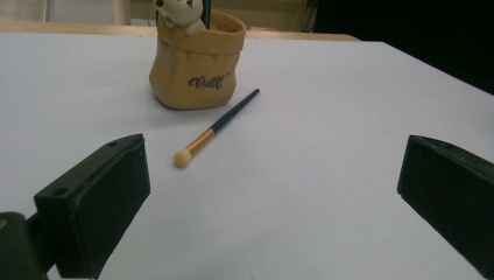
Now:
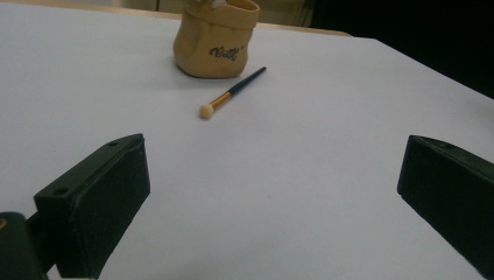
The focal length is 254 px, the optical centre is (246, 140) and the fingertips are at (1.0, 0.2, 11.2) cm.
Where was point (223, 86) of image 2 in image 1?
[208, 118]
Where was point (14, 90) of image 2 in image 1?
out of view
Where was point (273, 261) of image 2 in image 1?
out of view
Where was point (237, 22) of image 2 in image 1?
[218, 48]
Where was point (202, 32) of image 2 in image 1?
[178, 61]
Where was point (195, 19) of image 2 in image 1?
[169, 47]
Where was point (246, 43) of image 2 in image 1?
[232, 69]
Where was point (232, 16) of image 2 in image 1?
[212, 42]
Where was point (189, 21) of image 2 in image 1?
[163, 49]
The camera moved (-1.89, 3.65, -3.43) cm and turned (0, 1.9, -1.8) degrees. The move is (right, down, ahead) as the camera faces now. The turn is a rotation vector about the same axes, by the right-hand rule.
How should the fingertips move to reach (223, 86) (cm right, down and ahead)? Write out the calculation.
In image 1: (208, 118)
Lens distortion: small
Corrected for the turn = (208, 118) rotated by (0, -1.9, 1.8) degrees = (200, 117)
Shift in y = 117 - 86 = 31 px
Pixels from centre = 117 - 140 = -23 px
Depth = (focal length · move down - pixels from centre · move ahead) / shift = (254 · 3.65 - (-23) · (-3.43)) / 31 = (927.1 - 78.89) / 31 = 848.21 / 31 = 27.4 cm
Right of the camera = (x - centre x) · depth / focal length = (223 - 246) · 27.4 / 254 = -2.5 cm
Down from the camera = (y - centre y) · depth / focal length = (86 - 140) · 27.4 / 254 = -5.8 cm
Offset = (right, down, depth) - fingertips = (-2.5, -5.8, 27.4) - (1.0, 0.2, 11.2) = (-3.5, -6.0, 16.2) cm
Is that point where the fingertips would close? no
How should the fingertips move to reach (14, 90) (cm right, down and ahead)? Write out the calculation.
In image 1: out of view, so can't triangulate
Estimated depth ≈ 18.8 cm
Right of the camera ≈ -17.4 cm
Down from the camera ≈ -3.7 cm
Offset = (right, down, depth) - fingertips = (-17.4, -3.7, 18.8) - (1.0, 0.2, 11.2) = (-18.4, -3.9, 7.6) cm
Is that point where the fingertips would close? no
